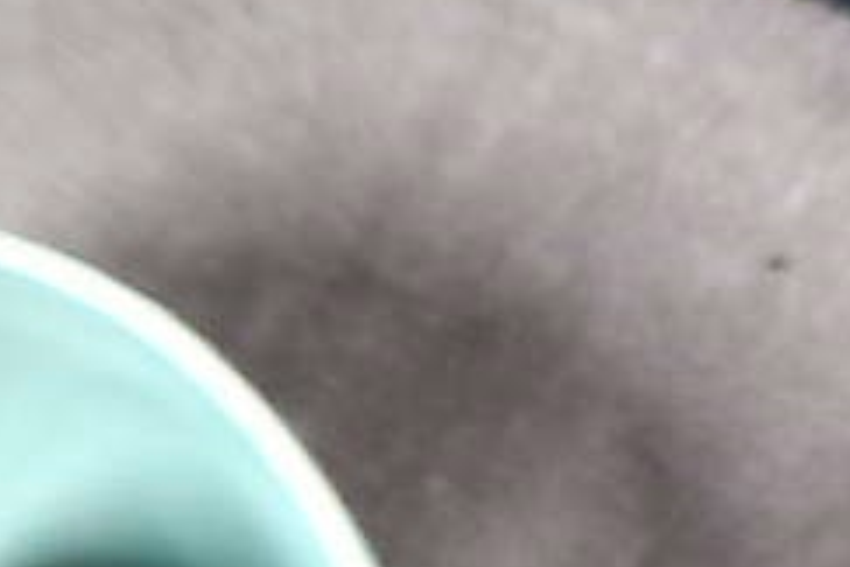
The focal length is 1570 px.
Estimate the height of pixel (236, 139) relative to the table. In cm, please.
It's 0.0cm up.

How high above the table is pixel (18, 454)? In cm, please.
Its height is 1.6cm.

